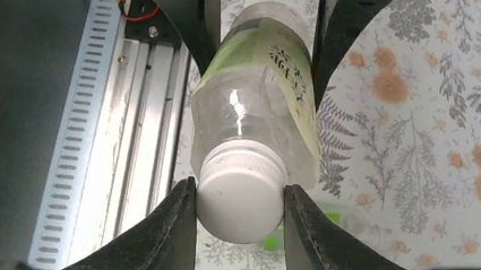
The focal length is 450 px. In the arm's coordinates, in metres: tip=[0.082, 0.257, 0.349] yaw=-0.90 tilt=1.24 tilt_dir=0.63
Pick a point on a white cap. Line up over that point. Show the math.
White cap: pixel (243, 176)
Spot straight below the gripper: (242, 193)
Offset right in the image ≈ -0.001 m
Offset up in the image ≈ 0.002 m
Image right, in the arm's axes = (cos(yaw), sin(yaw)) = (cos(-0.90), sin(-0.90)) = (0.622, -0.783)
Image up, in the arm's axes = (-sin(yaw), cos(yaw)) = (0.783, 0.622)
Move = offset right · image right + offset up · image up = -0.001 · (0.622, -0.783) + 0.002 · (0.783, 0.622) = (0.001, 0.002) m
Goal = tip + move = (0.082, 0.257) + (0.001, 0.002) = (0.083, 0.259) m
Length of the move = √(0.001² + 0.002²) = 0.002 m
Lined up to begin with (within 0.02 m)? 0.002 < 0.02, so yes
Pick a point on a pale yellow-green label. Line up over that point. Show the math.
Pale yellow-green label: pixel (264, 42)
Spot straight below the gripper: (242, 193)
Offset right in the image ≈ 0.012 m
Offset up in the image ≈ 0.078 m
Image right, in the arm's axes = (cos(yaw), sin(yaw)) = (cos(-0.90), sin(-0.90)) = (0.622, -0.783)
Image up, in the arm's axes = (-sin(yaw), cos(yaw)) = (0.783, 0.622)
Move = offset right · image right + offset up · image up = 0.012 · (0.622, -0.783) + 0.078 · (0.783, 0.622) = (0.069, 0.039) m
Goal = tip + move = (0.082, 0.257) + (0.069, 0.039) = (0.151, 0.296) m
Length of the move = √(0.069² + 0.039²) = 0.079 m
Lined up to begin with (within 0.02 m)? 0.079 ≥ 0.02, so no
